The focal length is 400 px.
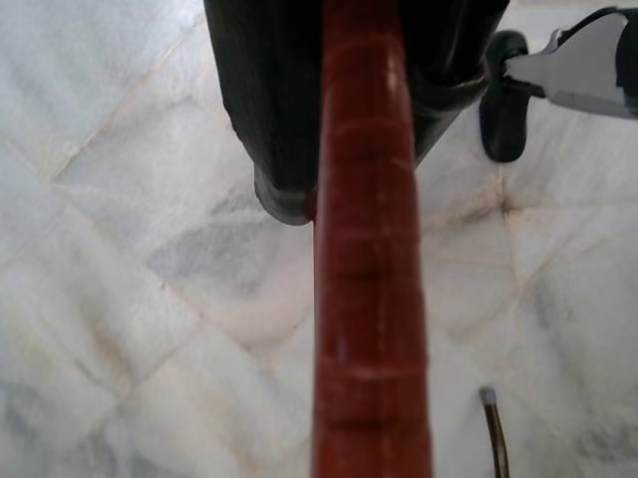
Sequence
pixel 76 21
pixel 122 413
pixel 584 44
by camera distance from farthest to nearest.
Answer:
pixel 122 413 > pixel 76 21 > pixel 584 44

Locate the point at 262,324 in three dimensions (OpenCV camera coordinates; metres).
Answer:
(-0.092, 0.127, 0.637)

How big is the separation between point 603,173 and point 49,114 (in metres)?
0.851

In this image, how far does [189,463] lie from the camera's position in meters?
0.669

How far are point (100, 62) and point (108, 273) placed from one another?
1.015 ft

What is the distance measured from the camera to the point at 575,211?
639mm

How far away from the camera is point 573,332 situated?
676mm

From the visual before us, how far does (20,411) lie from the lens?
633 mm

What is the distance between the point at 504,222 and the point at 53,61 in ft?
2.342

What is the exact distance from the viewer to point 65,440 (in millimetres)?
647

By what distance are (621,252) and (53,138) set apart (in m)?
0.912

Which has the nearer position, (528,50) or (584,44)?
(584,44)

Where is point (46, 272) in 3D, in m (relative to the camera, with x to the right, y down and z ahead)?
(-0.420, 0.042, 0.604)

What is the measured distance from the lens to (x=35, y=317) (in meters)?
0.613

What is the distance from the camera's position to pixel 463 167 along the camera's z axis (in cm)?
61.3

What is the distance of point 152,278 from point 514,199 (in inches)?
22.98

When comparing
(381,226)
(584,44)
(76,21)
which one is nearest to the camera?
(381,226)

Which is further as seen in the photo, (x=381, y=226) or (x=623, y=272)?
(x=623, y=272)

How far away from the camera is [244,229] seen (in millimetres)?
613

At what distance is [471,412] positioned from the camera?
2.252 ft

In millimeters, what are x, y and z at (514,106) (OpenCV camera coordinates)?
(280, -201, 569)

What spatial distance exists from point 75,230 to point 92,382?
0.248m
